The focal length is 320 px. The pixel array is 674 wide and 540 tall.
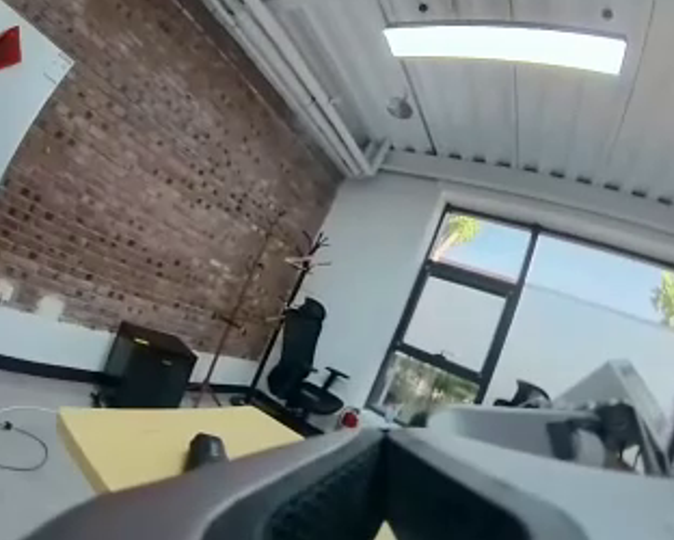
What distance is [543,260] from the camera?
253.4 centimetres

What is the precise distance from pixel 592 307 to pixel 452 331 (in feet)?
4.029

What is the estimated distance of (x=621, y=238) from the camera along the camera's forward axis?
2.108m

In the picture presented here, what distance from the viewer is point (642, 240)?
77.45 inches

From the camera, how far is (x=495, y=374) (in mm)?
2403

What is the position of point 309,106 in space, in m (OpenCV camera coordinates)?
(-0.233, -1.286, 2.424)

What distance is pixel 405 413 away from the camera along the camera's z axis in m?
2.644

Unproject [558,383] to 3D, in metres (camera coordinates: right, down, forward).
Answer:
(1.726, 0.912, 2.144)

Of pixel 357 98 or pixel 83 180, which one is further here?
pixel 357 98

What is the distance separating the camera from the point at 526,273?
254.7 cm

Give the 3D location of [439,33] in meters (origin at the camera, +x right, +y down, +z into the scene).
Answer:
(0.476, -1.174, 1.342)

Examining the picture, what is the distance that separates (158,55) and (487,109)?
223.0cm

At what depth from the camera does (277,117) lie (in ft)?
8.434

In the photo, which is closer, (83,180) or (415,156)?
(83,180)

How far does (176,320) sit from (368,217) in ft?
6.486

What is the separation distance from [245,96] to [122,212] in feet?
3.969

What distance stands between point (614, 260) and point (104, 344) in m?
3.991

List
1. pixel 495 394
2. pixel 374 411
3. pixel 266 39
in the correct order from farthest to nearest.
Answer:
1. pixel 374 411
2. pixel 495 394
3. pixel 266 39

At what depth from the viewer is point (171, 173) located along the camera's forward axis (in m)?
2.026

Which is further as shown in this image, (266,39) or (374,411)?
(374,411)

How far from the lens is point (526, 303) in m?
2.483

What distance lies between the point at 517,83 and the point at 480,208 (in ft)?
4.354

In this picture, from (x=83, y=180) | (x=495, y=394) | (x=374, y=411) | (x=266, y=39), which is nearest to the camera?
(x=83, y=180)
